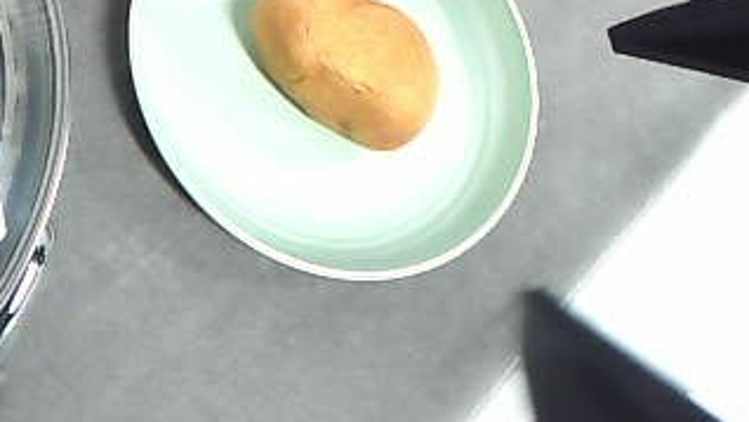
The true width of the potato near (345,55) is 0.060 m.
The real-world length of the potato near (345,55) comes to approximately 0.094 m.
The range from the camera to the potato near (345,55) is 0.474 m.
